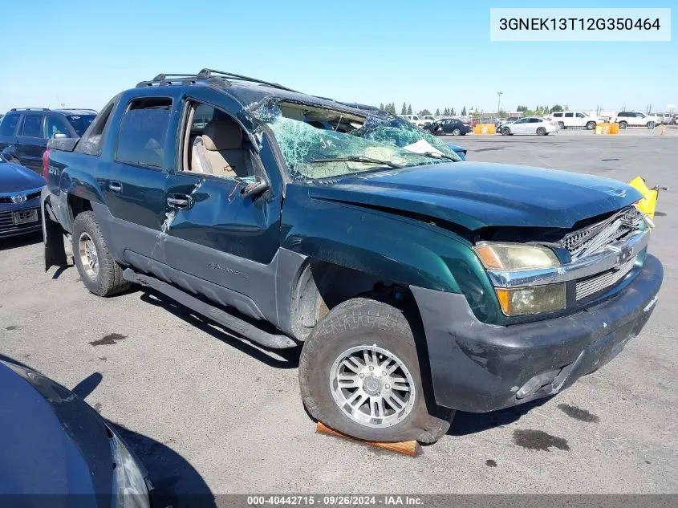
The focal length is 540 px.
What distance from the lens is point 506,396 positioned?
2418mm

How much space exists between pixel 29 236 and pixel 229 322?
20.5 feet

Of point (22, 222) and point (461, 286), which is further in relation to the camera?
point (22, 222)

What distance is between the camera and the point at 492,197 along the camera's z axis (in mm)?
2660

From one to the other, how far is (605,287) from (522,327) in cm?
70

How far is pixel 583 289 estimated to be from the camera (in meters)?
2.61

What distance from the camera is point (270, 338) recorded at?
3.27m

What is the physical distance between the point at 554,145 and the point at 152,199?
25753mm

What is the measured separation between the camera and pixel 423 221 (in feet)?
8.34

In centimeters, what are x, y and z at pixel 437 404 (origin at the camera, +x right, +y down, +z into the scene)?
(48, 73, 260)

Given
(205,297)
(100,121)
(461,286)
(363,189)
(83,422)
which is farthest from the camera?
(100,121)

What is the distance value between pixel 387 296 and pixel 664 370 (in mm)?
2206

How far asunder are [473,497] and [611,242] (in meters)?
1.46

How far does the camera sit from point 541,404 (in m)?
3.30

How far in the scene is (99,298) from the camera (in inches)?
206

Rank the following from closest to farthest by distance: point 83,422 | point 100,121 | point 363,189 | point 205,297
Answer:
1. point 83,422
2. point 363,189
3. point 205,297
4. point 100,121

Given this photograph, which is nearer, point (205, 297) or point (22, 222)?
point (205, 297)

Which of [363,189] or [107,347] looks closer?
[363,189]

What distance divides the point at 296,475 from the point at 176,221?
76.7 inches

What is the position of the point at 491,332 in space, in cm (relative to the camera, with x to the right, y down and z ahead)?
(66, 34, 233)

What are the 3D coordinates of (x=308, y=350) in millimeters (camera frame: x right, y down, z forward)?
(-169, 533, 2969)

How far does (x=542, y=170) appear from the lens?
353 centimetres

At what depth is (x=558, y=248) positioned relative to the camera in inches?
97.9
